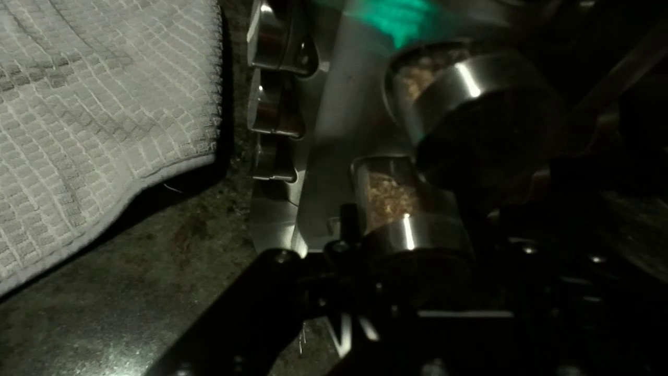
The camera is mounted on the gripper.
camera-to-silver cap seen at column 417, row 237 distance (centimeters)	13
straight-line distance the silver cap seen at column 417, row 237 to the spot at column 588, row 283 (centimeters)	5
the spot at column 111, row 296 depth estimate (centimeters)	29
